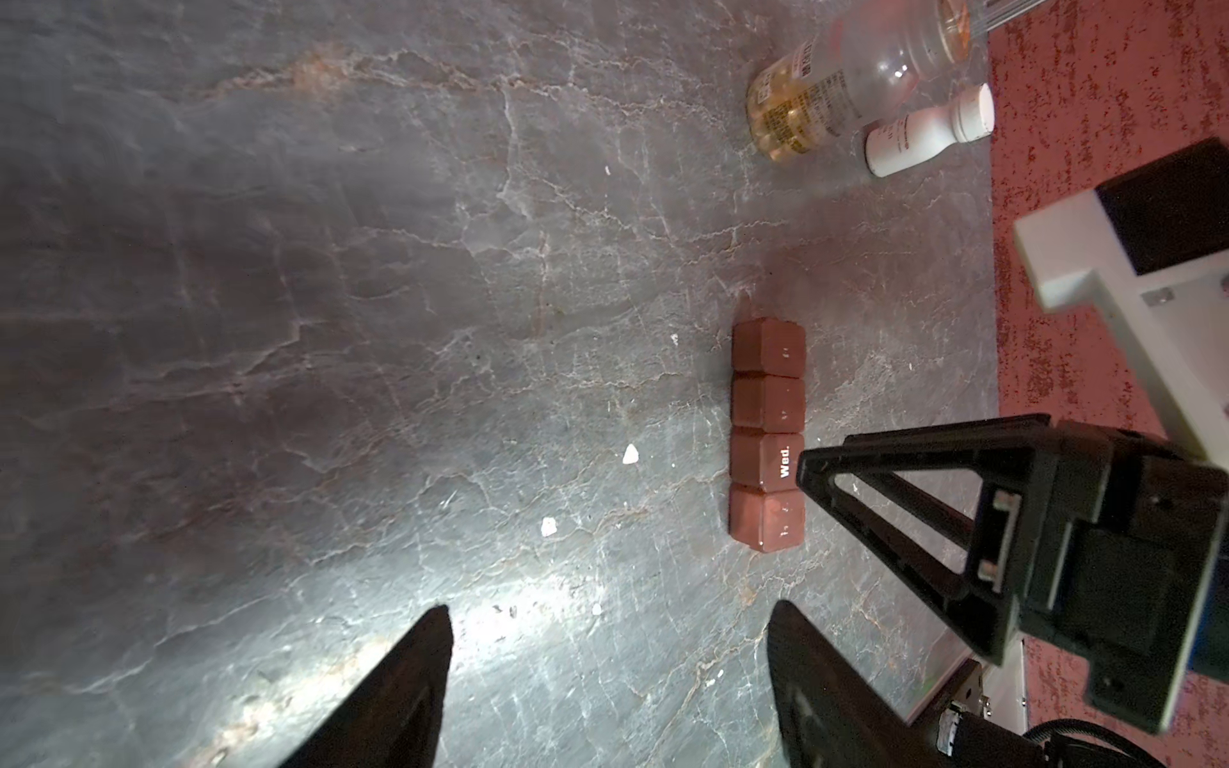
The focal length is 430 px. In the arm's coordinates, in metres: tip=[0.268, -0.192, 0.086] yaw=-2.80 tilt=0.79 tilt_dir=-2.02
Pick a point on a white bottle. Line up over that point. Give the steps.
White bottle: at (906, 142)
Going straight down, the gripper lands at: (478, 542)
Gap right in the picture ≈ 0.311 m
Gap up in the picture ≈ 0.232 m
Picture right, in the arm's axes = (cos(yaw), sin(yaw)) = (cos(-2.80), sin(-2.80)) = (-0.942, -0.335)
Picture up, in the arm's axes = (-sin(yaw), cos(yaw)) = (0.335, -0.942)
Move = gap right × picture right + gap up × picture up = 0.311 × (-0.942, -0.335) + 0.232 × (0.335, -0.942) = (-0.215, -0.323) m
Target = tip + move = (0.268, -0.192) + (-0.215, -0.323) = (0.053, -0.515) m
Distance to move = √((-0.215)² + (-0.323)²) = 0.388 m
Lined up to begin with (within 0.02 m)? 0.388 ≥ 0.02, so no
